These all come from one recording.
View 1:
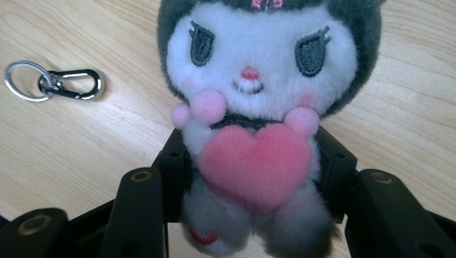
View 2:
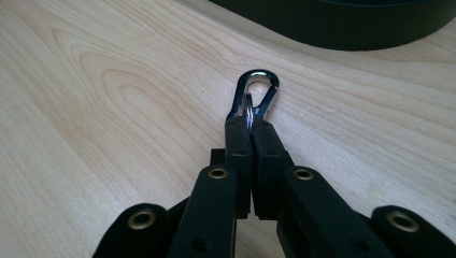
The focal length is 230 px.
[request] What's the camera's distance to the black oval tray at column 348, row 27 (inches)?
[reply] 4.9
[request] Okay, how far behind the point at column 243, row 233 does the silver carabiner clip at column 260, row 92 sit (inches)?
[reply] 1.2
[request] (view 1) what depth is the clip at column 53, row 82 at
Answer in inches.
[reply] 6.6
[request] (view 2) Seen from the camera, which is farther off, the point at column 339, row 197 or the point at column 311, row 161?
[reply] point at column 311, row 161
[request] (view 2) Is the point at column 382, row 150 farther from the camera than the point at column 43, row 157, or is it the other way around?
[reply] point at column 43, row 157
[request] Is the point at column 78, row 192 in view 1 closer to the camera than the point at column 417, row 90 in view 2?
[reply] Nope
